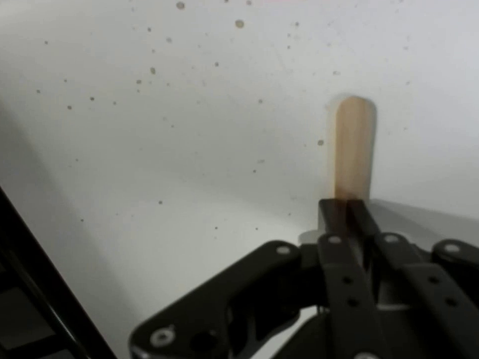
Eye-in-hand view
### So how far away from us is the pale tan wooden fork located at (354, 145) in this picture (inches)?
It's roughly 6.2 in from the lens.

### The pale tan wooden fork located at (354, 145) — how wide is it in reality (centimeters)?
Probably around 1.7 cm.

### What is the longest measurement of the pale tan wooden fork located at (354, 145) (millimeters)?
46 mm or so.

